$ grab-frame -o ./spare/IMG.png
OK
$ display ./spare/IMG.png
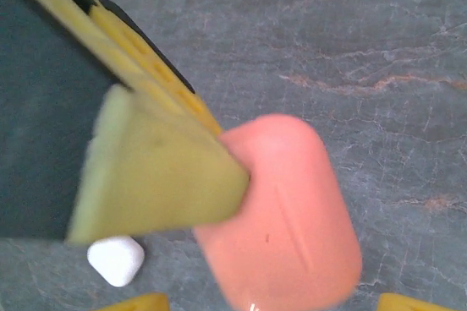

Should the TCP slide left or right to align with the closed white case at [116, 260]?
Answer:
left
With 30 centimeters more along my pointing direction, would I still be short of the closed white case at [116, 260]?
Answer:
no
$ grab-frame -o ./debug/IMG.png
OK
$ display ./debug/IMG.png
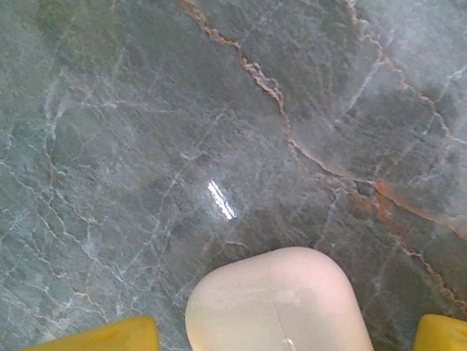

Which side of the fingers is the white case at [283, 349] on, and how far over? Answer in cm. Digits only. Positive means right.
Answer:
-0.1
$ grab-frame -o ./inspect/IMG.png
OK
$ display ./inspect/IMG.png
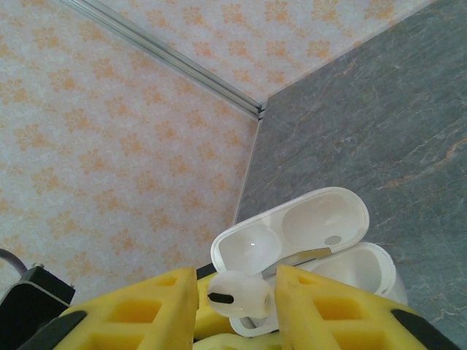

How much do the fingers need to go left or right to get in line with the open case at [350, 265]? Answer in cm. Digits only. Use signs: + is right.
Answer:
+3.7
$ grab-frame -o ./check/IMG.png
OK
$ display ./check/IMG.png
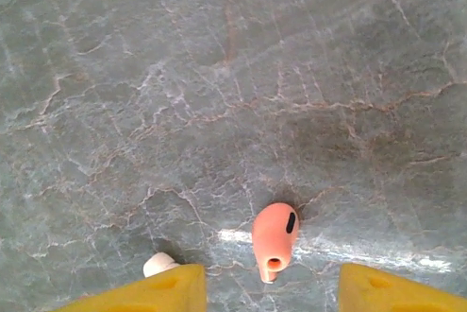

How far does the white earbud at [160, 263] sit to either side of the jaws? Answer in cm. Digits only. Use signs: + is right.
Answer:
-4.4
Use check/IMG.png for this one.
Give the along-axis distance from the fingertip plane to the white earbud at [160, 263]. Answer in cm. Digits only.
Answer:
4.1
